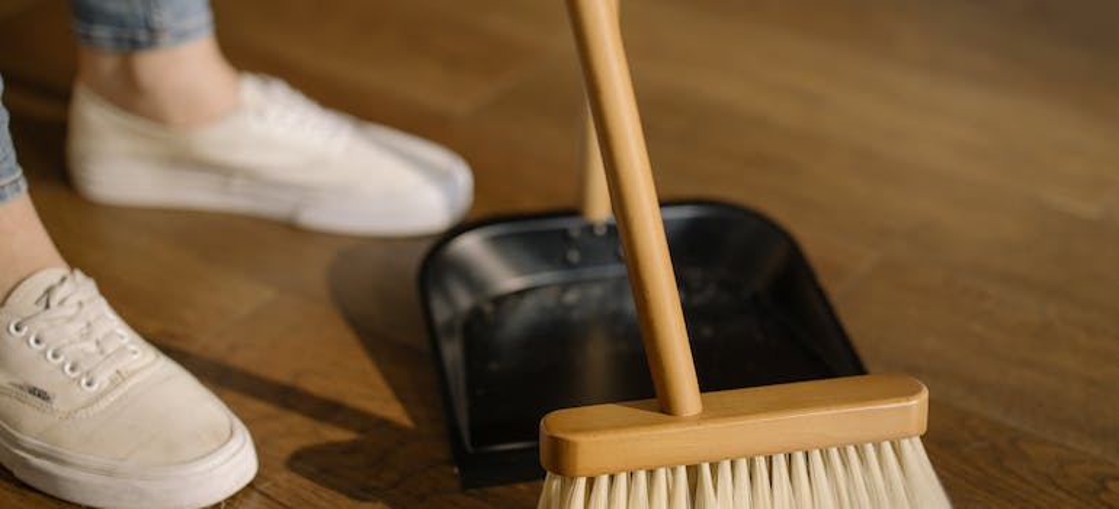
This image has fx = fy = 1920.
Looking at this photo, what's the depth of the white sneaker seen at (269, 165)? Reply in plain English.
It's roughly 127 centimetres from the lens.
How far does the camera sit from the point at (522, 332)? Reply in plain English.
Depth: 119 centimetres.
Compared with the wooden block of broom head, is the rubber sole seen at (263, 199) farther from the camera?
yep
